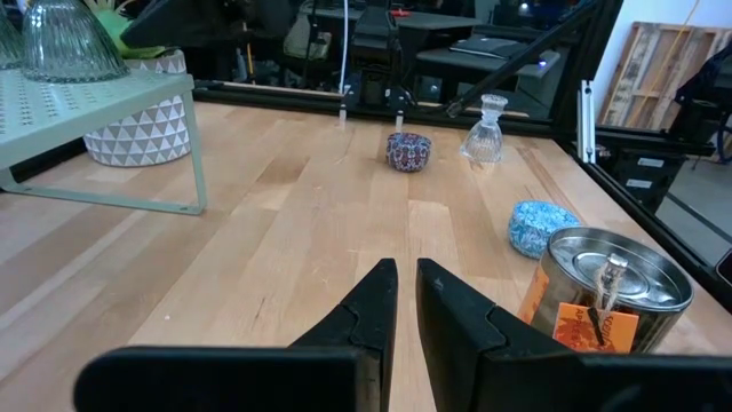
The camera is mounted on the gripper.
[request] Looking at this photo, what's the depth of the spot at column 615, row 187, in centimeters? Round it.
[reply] 54 cm.
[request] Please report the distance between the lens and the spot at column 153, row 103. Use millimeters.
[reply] 287 mm.
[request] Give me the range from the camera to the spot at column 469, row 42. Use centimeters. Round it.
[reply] 134 cm.
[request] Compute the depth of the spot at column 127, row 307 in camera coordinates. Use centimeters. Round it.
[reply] 28 cm.
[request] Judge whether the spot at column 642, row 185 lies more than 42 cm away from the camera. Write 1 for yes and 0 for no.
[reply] 1
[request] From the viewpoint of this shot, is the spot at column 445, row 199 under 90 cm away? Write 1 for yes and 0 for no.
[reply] 1
